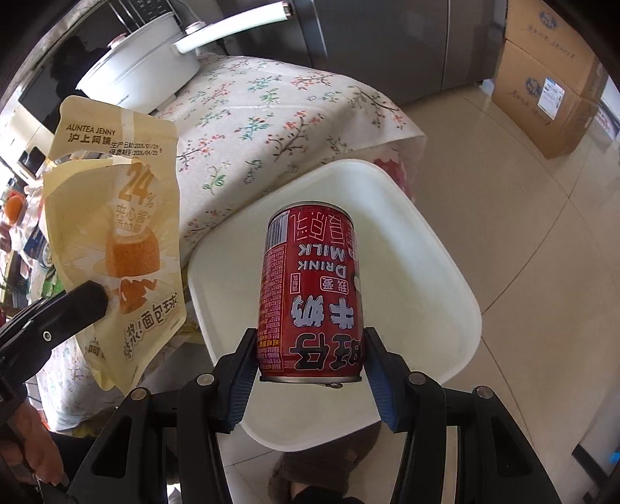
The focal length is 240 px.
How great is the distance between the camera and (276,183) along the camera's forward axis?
0.217m

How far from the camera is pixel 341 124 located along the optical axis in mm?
204

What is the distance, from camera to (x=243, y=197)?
0.666ft

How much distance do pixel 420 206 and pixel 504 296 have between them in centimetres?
27.2

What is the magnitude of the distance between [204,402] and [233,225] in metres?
0.186

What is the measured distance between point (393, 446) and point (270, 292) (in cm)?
42.7

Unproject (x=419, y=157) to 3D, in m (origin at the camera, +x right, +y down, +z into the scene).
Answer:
(0.160, -0.171, 0.298)

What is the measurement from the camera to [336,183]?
0.237 meters

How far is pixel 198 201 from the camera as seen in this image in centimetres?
18.2

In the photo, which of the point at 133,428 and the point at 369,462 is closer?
the point at 133,428

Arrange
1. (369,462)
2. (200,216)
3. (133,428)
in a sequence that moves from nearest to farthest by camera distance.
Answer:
(133,428) → (200,216) → (369,462)

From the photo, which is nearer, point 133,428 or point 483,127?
point 133,428

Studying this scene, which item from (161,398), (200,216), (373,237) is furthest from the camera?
(373,237)

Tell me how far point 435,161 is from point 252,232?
506 mm

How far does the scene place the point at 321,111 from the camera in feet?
0.614

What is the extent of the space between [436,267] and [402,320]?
92 millimetres

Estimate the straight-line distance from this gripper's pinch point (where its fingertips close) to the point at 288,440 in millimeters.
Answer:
111

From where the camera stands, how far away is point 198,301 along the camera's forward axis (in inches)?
8.34

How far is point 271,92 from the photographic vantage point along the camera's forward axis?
0.714 feet

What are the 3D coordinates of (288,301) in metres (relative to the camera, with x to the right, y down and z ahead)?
(-0.009, 0.012, 0.097)

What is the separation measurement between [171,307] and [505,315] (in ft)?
1.805

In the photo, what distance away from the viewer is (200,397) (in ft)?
0.215

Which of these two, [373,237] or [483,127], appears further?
[483,127]

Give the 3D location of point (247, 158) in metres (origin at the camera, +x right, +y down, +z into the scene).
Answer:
(-0.056, -0.099, 0.184)

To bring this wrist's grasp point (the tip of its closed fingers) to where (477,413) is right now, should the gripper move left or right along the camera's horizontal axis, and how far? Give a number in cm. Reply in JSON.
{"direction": "right", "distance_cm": 5.2}

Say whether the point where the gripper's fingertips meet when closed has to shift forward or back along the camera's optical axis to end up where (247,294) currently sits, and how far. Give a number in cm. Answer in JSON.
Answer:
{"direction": "forward", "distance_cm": 10.3}

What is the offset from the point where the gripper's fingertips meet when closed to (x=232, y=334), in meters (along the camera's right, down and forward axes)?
(-0.078, 0.023, 0.090)
